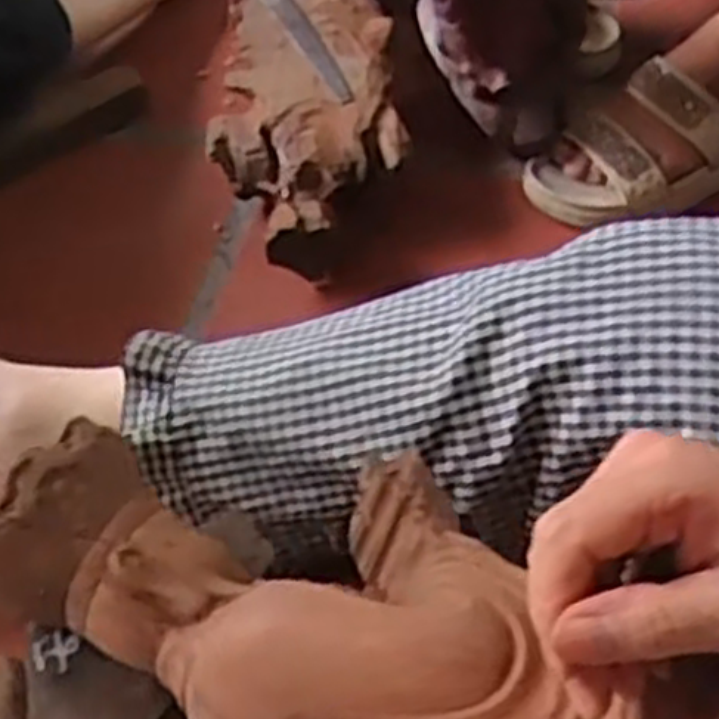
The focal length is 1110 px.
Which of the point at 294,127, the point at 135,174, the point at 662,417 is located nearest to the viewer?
the point at 662,417

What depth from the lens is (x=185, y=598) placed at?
448 mm

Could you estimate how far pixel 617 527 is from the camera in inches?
13.51

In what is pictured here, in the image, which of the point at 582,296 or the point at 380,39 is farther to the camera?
the point at 380,39

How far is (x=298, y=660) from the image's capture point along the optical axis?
398 millimetres

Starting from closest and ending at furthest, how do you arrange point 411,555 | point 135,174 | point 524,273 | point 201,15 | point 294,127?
point 411,555 → point 524,273 → point 294,127 → point 135,174 → point 201,15

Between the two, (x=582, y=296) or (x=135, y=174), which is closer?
(x=582, y=296)

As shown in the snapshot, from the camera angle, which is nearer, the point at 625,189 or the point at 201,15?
the point at 625,189

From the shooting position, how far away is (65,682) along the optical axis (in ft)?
1.60

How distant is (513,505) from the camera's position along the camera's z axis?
0.56 meters

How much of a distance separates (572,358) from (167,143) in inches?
20.63

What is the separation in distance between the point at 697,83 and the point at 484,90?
163mm

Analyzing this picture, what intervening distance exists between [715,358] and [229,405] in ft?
0.82

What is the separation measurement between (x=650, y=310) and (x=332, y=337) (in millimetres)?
169

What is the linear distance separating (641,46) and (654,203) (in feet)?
0.75

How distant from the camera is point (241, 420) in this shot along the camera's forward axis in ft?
1.94

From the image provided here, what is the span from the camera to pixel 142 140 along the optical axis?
934 millimetres

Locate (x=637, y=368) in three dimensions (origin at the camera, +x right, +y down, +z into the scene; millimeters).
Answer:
(123, 3, 504)

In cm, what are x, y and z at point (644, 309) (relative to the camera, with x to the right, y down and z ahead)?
(12.9, -2.4, 51.2)

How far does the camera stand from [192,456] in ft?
1.97

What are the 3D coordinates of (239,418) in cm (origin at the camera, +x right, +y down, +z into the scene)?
(-6.4, 3.1, 59.3)

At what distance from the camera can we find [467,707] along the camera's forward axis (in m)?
0.39

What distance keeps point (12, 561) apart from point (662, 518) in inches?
10.24
